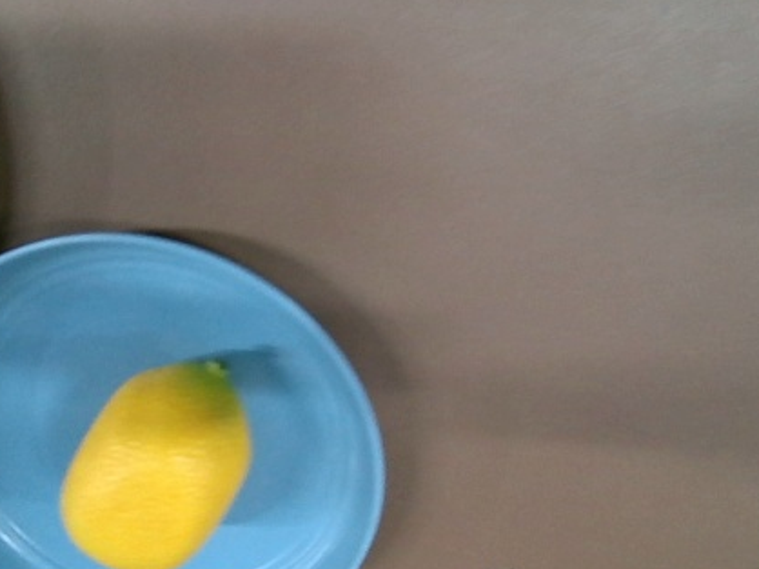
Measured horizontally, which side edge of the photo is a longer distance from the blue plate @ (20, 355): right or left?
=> Right.
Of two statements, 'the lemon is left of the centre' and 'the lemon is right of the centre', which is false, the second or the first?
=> The second.
